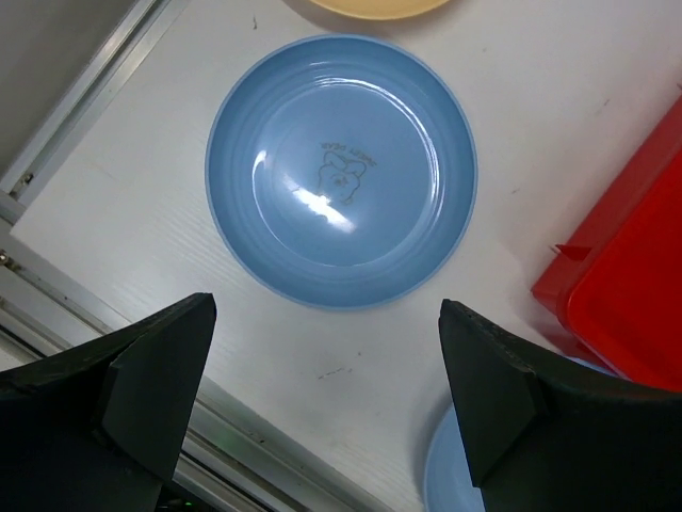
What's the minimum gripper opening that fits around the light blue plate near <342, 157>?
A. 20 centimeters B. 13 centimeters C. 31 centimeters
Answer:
A
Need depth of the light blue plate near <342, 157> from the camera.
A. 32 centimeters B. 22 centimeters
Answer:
A
